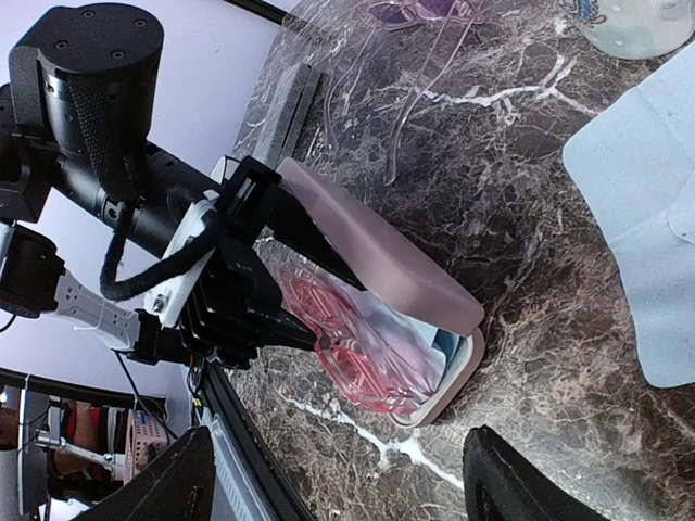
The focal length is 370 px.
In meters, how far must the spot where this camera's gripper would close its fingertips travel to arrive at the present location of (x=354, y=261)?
0.08

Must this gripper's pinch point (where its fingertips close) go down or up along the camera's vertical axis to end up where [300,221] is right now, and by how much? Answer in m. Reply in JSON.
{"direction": "up", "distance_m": 0.072}

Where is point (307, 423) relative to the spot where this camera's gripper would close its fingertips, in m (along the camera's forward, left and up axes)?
(0.197, 0.025, -0.083)

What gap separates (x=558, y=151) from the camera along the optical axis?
0.525ft

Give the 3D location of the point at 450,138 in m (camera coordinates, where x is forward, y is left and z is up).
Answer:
(0.229, -0.074, 0.081)

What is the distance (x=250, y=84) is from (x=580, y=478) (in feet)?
2.99

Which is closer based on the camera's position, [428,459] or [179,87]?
[428,459]

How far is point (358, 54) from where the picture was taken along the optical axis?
369 millimetres

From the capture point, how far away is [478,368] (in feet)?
0.57

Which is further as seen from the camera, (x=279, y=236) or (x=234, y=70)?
(x=234, y=70)

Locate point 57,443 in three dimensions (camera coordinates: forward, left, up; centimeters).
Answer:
(72.9, 76.2, -49.5)

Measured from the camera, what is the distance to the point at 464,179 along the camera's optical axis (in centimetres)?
21.3

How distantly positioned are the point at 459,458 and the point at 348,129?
0.30 meters

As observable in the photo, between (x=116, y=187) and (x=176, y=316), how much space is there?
9.1 centimetres

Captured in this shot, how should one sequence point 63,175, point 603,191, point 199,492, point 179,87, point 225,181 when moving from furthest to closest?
point 179,87 > point 225,181 > point 63,175 > point 603,191 > point 199,492

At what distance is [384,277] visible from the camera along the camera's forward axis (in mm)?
140

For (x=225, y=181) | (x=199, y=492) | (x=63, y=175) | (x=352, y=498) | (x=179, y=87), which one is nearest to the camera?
(x=199, y=492)

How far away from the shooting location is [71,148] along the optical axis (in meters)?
0.14

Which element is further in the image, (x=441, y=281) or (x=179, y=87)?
(x=179, y=87)

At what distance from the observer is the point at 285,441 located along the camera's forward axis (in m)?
0.32

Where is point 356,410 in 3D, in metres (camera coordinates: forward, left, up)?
(0.246, -0.013, -0.104)

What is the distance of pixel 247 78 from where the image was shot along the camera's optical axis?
0.80 metres

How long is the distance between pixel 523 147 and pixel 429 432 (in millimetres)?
166

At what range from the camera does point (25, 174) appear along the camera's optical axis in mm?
147

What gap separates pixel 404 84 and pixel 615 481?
1.000 feet

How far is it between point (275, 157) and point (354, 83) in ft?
0.45

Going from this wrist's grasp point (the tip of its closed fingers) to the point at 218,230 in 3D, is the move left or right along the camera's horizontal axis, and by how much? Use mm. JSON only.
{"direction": "left", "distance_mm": 41}
